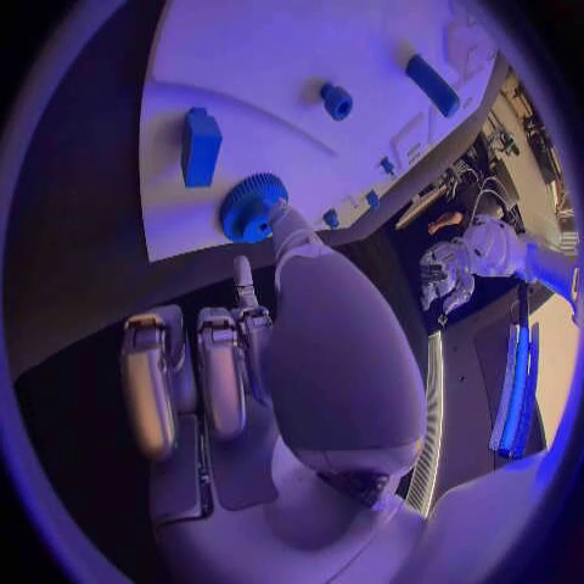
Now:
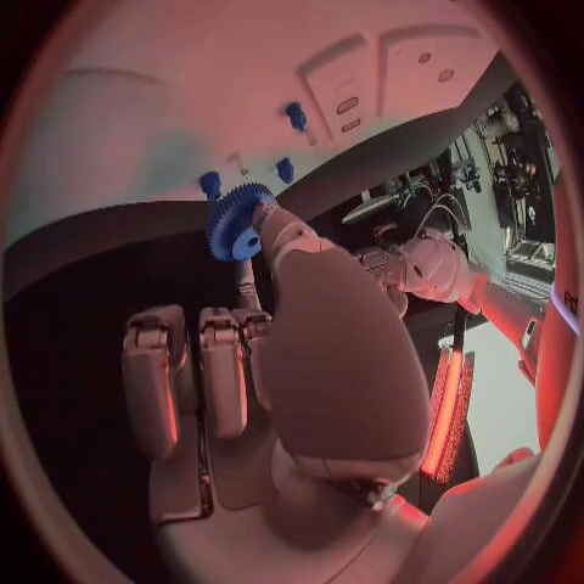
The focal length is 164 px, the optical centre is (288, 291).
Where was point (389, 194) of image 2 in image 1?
[437, 187]
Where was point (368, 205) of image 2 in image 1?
[417, 205]
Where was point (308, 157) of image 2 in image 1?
[384, 185]
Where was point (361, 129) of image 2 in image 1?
[418, 157]
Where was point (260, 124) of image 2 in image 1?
[366, 174]
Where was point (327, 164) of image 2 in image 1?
[394, 186]
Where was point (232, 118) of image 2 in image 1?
[355, 174]
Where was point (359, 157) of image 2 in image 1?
[415, 173]
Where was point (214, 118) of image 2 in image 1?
[347, 175]
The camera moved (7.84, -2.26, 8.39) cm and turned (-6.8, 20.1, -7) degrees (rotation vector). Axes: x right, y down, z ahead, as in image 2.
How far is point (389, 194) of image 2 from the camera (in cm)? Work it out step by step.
In image 1: (437, 187)
Lens distortion: too large to triangulate
Depth by eye ~ 121.6 cm
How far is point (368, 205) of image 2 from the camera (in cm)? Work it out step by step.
In image 1: (417, 205)
Lens distortion: too large to triangulate
Depth by eye ~ 133.3 cm
